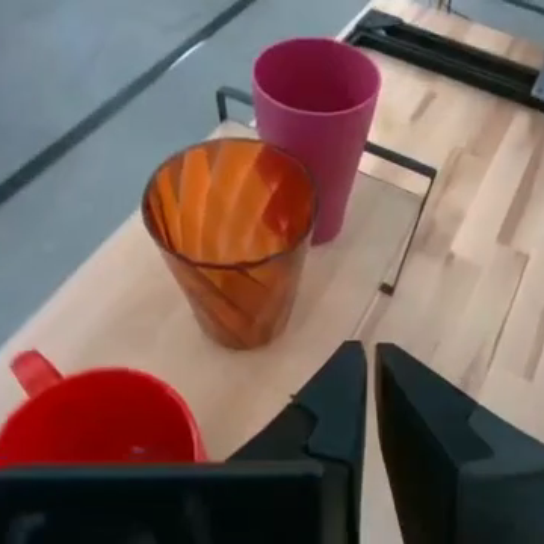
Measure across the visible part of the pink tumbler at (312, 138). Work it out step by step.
Real span: about 6.7 cm
Endpoints: (257, 123), (360, 152)
Span in pixels = sqrt((360 - 257)^2 + (152 - 123)^2) = 107 px
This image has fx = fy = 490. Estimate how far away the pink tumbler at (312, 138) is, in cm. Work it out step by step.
Depth = focal length * real span / span in pixels = 490 * 6.7 / 107 = 30.7 cm
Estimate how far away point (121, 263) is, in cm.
35.9
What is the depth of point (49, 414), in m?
0.224
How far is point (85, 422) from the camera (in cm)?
23.9
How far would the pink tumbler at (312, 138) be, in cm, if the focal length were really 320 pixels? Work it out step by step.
Depth = focal length * real span / span in pixels = 320 * 6.7 / 107 = 20.0 cm
